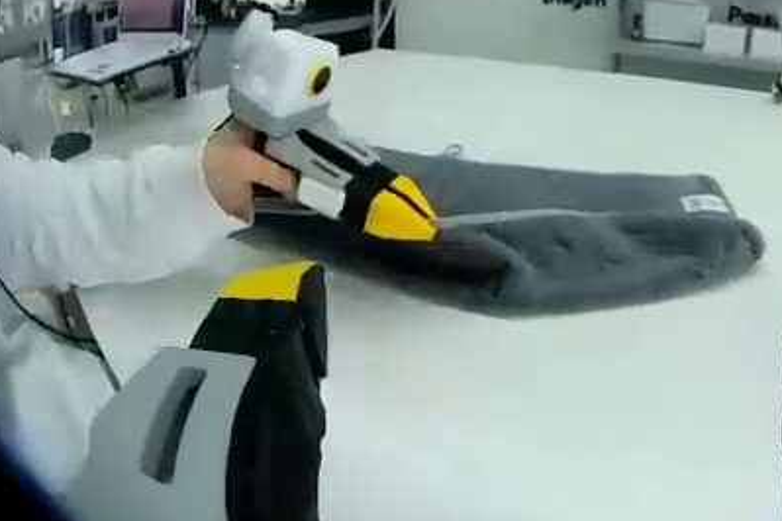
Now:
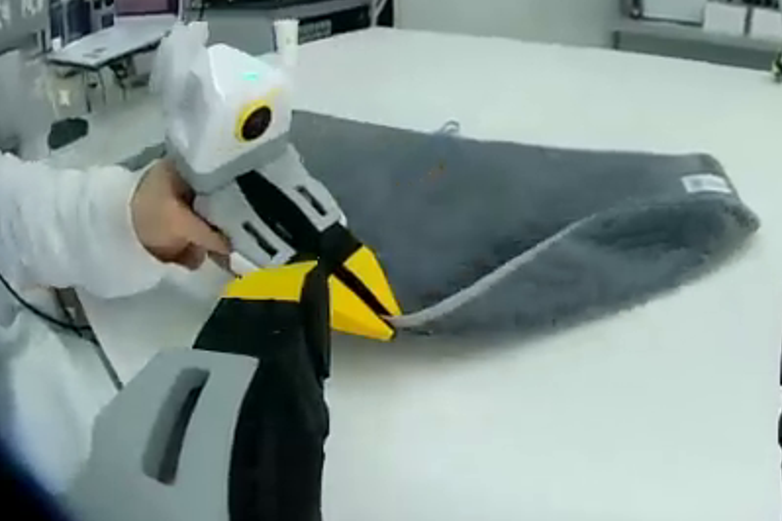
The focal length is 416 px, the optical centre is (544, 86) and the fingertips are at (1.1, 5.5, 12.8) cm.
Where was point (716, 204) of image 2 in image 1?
[713, 223]
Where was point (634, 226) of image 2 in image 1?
[634, 243]
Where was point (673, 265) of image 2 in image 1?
[673, 280]
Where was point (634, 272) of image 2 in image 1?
[635, 285]
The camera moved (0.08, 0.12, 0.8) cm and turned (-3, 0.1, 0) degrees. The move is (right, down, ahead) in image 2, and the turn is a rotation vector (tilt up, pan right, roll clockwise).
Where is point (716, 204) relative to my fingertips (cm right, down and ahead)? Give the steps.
Match in image 1: (713, 223)
Lens distortion: too large to triangulate
Estimated depth ≈ 34.6 cm
Right of the camera ≈ 15.7 cm
Down from the camera ≈ 10.8 cm
Offset = (right, down, depth) − fingertips = (15.7, 10.8, 34.6) − (1.1, 5.5, 12.8) = (14.6, 5.3, 21.8) cm
Is that point where the fingertips would close? no
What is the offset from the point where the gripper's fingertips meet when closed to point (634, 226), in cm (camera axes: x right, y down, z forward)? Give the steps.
Match in image 1: (634, 243)
Lens distortion: small
Without the rotation = (634, 243) rotated by (3, -0.1, 0) degrees = (632, 219)
Parallax in y = 219 − 226 = -7 px, too small to triangulate
Estimated depth ≈ 34.0 cm
Right of the camera ≈ 7.7 cm
Down from the camera ≈ 12.1 cm
Offset = (right, down, depth) − fingertips = (7.7, 12.1, 34.0) − (1.1, 5.5, 12.8) = (6.6, 6.6, 21.2) cm
Is that point where the fingertips would close? no
